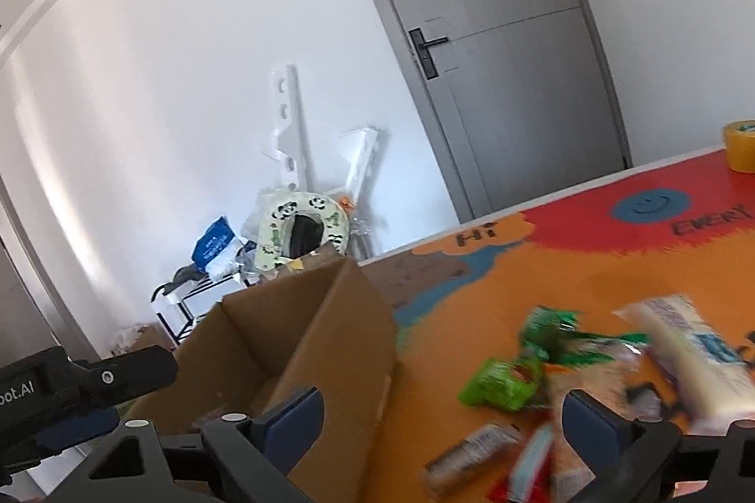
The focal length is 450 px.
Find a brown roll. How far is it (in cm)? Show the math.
Position in the image: (469, 456)
Edge pixels: (425, 484), (514, 426)
Size in pixels = sqrt((514 - 425)^2 + (484 - 426)^2) = 106 px
Actual size: about 6.3 cm
Depth = focal length * actual size / size in pixels = 450 * 6.3 / 106 = 26.7 cm
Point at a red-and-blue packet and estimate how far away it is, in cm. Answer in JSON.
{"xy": [530, 467], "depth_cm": 23.0}
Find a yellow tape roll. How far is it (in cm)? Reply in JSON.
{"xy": [750, 146], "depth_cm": 44.3}
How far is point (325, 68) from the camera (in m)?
1.763
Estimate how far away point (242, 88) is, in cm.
177.2
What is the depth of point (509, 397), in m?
0.279
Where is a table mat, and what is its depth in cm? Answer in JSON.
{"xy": [578, 275], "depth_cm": 41.4}
